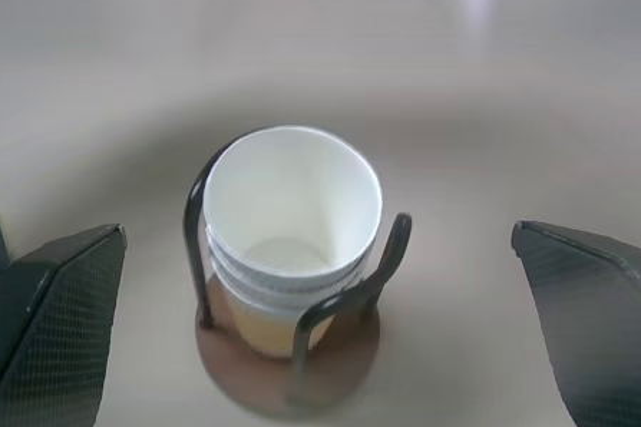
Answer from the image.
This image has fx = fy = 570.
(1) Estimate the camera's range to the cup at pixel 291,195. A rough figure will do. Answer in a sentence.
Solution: Along the camera's viewing axis, the cup at pixel 291,195 is 26 cm out.
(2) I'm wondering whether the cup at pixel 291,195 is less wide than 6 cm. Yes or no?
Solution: No
